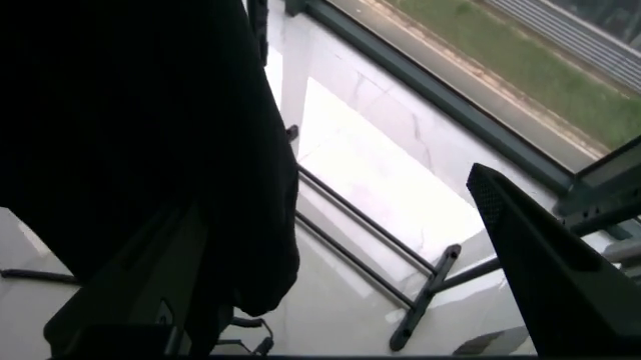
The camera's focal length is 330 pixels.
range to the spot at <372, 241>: 104.2 centimetres.
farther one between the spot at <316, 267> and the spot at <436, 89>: The spot at <436, 89>.
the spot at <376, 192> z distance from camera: 112.0 centimetres.
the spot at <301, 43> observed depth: 139.4 centimetres.
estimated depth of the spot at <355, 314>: 93.9 centimetres.
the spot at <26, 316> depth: 82.9 centimetres.
